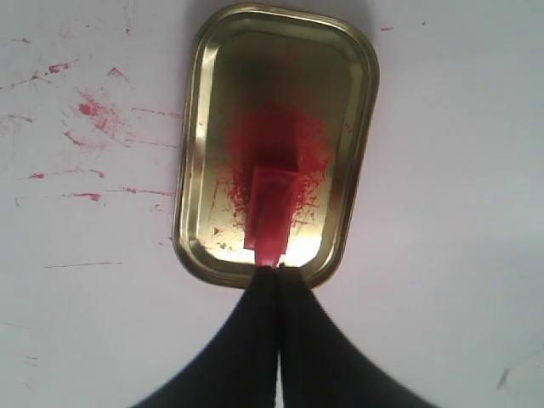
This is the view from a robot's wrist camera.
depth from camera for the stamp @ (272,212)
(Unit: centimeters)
19.2
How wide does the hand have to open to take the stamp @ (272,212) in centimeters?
2.1
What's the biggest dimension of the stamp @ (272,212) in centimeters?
4.6
